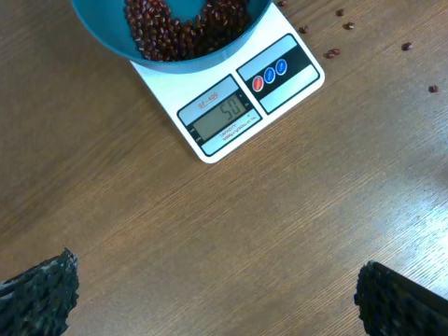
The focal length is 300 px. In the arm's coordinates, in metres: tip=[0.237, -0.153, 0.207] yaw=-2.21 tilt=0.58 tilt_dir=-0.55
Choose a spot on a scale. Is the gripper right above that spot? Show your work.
Scale: pixel (223, 102)
Where the gripper would land: (232, 226)
Offset right in the picture ≈ -0.010 m
Offset up in the picture ≈ 0.124 m
Picture right, in the arm's axes = (cos(yaw), sin(yaw)) = (cos(-2.21), sin(-2.21)) = (-0.597, -0.803)
Picture up, in the arm's axes = (-sin(yaw), cos(yaw)) = (0.803, -0.597)
Move = offset right · picture right + offset up · picture up = -0.010 · (-0.597, -0.803) + 0.124 · (0.803, -0.597) = (0.106, -0.066) m
Goal = tip + move = (0.237, -0.153) + (0.106, -0.066) = (0.343, -0.219) m
Length of the move = √(0.106² + (-0.066)²) = 0.125 m
Lined up (within 0.02 m)? 0.125 ≥ 0.02, so no
